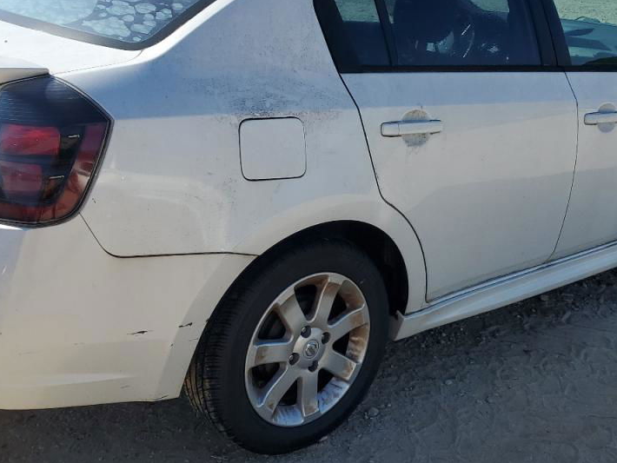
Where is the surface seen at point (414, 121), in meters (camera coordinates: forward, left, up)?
(2.90, -0.35, 0.36)

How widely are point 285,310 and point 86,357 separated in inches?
24.6

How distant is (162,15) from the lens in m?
2.70

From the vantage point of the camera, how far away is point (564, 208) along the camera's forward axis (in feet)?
11.4

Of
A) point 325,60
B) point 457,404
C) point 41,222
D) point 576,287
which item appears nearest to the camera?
point 41,222

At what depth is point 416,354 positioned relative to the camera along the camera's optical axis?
3687mm

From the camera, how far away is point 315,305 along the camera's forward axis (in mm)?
2890

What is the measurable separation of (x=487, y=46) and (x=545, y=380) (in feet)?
4.32

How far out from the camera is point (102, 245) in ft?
7.76

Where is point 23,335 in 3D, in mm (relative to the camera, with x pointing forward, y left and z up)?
(2391, 742, -269)

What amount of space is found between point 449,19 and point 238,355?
1420 mm

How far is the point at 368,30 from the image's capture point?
289 centimetres

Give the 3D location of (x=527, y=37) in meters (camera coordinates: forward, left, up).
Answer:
(3.34, -0.84, 0.74)

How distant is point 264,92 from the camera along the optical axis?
258 centimetres

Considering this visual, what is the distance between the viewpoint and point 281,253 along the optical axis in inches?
106

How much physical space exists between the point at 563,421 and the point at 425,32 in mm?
1478

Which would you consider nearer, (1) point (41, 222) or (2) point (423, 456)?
(1) point (41, 222)

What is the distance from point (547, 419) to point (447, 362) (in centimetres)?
50

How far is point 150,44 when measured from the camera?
2.55 meters

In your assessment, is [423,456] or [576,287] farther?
[576,287]

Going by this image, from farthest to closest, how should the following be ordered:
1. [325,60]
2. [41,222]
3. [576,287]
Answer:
[576,287]
[325,60]
[41,222]

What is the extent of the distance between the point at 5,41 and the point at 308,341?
4.38 ft

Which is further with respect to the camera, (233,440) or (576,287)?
(576,287)
